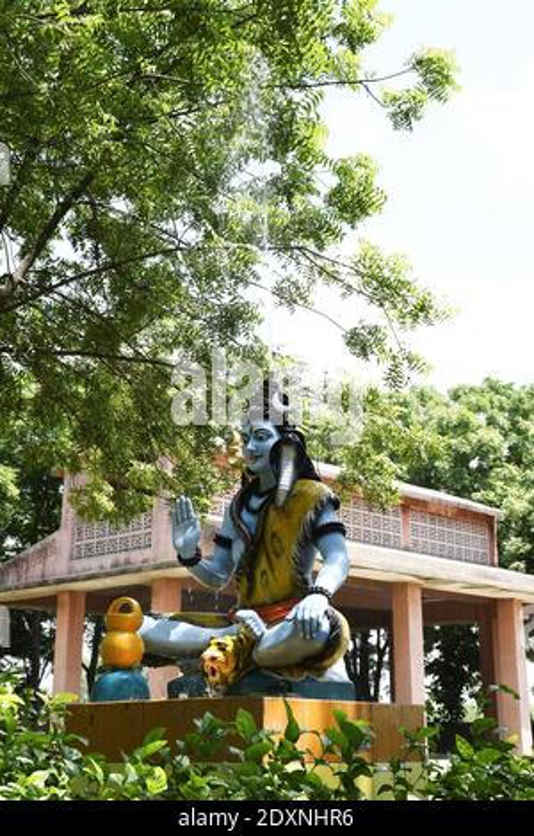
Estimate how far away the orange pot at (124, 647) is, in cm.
505.5
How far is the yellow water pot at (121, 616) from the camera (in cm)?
511.3
